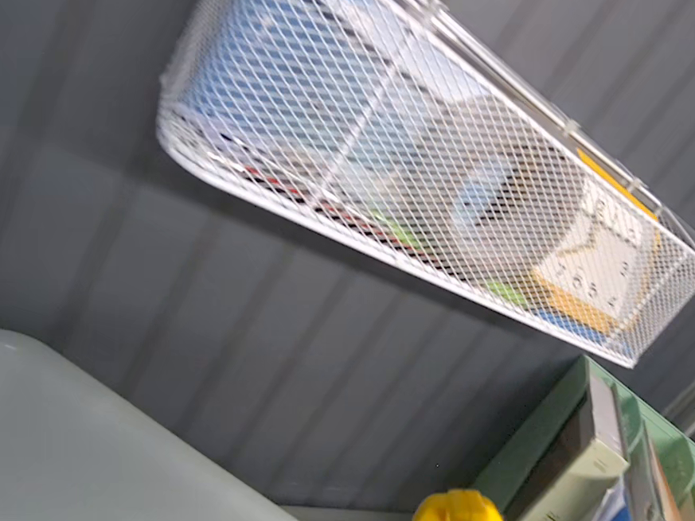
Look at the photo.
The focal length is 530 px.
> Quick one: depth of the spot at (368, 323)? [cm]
50.8cm
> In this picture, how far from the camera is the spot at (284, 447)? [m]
0.573m
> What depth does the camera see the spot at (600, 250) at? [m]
0.343m
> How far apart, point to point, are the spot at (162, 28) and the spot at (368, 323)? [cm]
27.1cm
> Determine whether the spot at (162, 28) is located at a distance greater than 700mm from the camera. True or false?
False
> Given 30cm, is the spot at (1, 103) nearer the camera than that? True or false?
False
